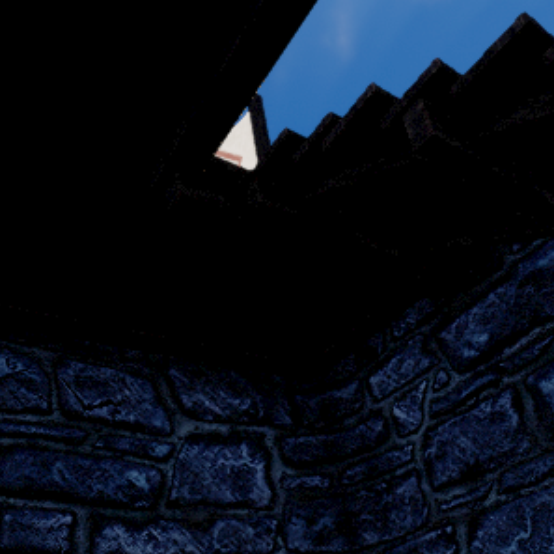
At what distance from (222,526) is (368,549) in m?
1.13

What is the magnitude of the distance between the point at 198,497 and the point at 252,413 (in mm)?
877

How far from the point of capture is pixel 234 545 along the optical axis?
3817mm

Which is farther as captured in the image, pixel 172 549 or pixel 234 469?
pixel 234 469

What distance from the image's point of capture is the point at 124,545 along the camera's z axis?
3448mm

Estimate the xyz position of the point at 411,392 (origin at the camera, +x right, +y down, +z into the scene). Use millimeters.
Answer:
(995, 871, 4277)

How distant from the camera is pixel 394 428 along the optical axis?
4319 mm

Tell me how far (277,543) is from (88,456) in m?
1.43

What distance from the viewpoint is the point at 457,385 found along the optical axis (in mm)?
3934

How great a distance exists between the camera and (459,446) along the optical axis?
3772 millimetres

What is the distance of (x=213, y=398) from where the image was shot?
4.47 m

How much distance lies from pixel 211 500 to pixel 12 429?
4.33 ft

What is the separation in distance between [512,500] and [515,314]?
1.18m

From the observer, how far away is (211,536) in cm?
378

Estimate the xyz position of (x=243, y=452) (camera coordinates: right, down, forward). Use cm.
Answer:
(-25, 132, 432)

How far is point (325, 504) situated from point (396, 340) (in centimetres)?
139

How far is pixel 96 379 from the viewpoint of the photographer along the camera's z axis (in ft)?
13.3

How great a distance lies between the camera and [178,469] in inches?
156

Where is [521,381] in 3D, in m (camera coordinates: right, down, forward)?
(1.51, 0.65, 3.53)
